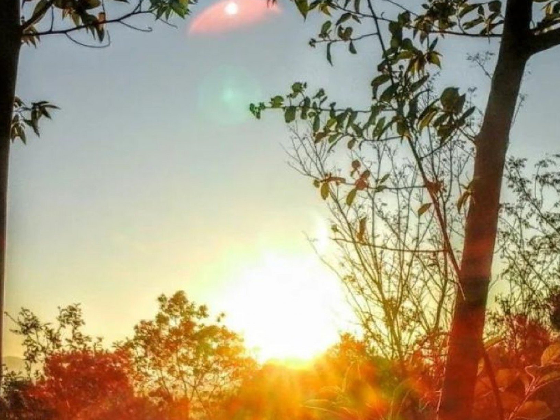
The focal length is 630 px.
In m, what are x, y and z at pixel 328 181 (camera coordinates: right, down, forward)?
(0.10, -0.06, 1.36)

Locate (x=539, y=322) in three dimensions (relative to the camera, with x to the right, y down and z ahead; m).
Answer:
(5.08, 2.20, 12.41)

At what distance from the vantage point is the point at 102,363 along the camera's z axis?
70.5 feet

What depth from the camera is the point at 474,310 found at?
100cm

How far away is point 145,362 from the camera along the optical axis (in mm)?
22230

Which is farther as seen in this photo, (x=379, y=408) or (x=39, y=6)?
(x=39, y=6)

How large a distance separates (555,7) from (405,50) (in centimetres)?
86

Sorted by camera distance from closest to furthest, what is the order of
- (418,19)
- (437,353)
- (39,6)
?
1. (437,353)
2. (418,19)
3. (39,6)

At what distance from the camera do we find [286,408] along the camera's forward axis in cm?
1361

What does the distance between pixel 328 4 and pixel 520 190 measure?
12334mm

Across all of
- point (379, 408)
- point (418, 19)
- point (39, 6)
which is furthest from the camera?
point (39, 6)

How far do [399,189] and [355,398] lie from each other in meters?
0.38

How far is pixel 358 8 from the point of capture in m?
1.54

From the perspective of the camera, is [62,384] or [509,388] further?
[62,384]

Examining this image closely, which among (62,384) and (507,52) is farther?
(62,384)

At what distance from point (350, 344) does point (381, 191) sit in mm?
4837

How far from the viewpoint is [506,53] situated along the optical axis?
110cm

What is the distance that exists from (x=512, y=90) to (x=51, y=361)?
21.3 m

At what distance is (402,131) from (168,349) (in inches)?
868

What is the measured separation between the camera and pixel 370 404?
3.34 ft

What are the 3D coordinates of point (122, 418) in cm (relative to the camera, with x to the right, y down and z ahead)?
(-533, 706, 2147)

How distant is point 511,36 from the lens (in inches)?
43.6

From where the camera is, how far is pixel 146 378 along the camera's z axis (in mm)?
22217
